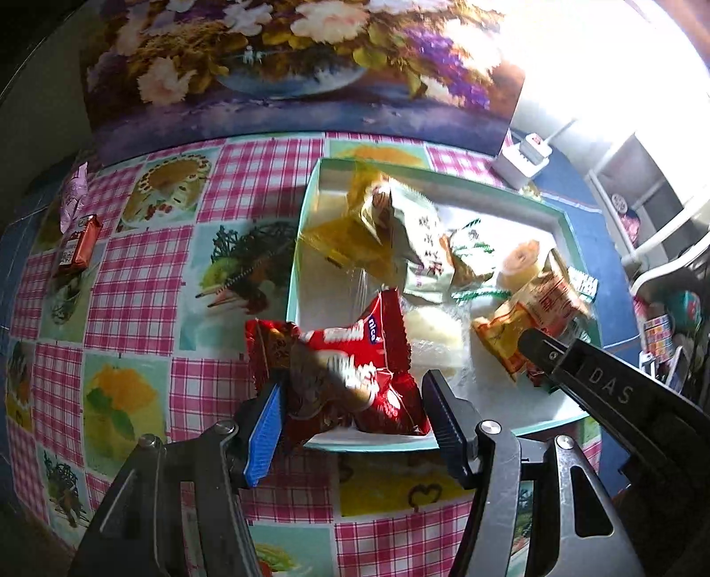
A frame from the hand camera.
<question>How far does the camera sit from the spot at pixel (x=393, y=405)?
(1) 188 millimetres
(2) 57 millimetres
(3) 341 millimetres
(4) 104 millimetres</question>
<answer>(4)</answer>
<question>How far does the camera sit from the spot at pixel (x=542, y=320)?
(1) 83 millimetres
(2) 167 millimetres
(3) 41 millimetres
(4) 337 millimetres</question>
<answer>(2)</answer>
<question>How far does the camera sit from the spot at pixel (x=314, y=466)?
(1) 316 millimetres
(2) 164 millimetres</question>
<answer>(2)</answer>
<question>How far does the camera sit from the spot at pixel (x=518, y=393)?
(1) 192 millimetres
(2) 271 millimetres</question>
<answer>(1)</answer>
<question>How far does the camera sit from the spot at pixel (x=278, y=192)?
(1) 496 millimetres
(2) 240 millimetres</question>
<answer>(2)</answer>
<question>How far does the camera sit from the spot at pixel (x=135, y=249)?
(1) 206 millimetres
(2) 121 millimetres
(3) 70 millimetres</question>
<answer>(1)</answer>
